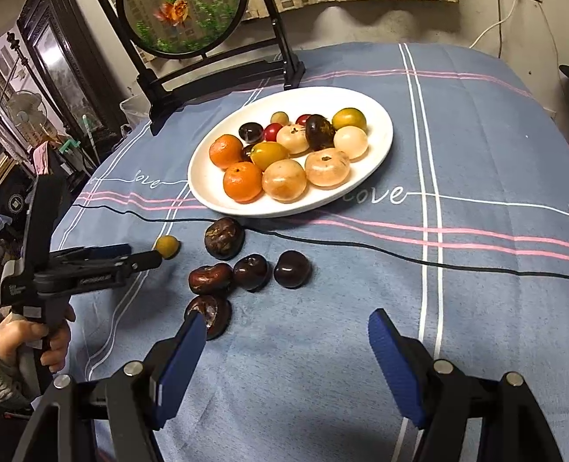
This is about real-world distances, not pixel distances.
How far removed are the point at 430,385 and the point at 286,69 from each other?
0.501m

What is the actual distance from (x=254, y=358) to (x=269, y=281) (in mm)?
71

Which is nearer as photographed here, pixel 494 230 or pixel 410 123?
pixel 494 230

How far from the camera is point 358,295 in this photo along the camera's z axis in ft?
0.662

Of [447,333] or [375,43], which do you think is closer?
[447,333]

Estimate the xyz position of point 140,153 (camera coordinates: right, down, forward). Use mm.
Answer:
(-311, -170, 508)

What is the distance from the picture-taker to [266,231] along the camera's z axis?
27.1 cm

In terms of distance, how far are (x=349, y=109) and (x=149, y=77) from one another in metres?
0.514

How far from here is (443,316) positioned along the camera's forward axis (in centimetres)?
16.2

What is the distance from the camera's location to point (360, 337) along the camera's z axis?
7.11 inches

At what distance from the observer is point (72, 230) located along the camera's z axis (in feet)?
1.399

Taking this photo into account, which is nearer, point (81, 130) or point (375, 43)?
point (375, 43)

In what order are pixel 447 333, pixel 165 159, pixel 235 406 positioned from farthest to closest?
pixel 165 159 → pixel 235 406 → pixel 447 333

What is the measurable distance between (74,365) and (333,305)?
1.077 feet

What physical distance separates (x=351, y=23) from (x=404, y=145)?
0.919 meters

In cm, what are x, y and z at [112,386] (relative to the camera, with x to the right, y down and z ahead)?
(-5.3, 4.7, 5.9)

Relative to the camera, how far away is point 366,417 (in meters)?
0.144

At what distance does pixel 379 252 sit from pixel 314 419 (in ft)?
0.452

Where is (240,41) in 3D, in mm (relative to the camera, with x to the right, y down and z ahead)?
(-200, -863, 993)

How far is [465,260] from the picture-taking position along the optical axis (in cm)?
18.1

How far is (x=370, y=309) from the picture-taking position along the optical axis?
0.626ft

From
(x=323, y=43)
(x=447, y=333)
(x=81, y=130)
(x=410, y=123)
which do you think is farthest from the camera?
(x=81, y=130)

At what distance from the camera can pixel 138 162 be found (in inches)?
19.04
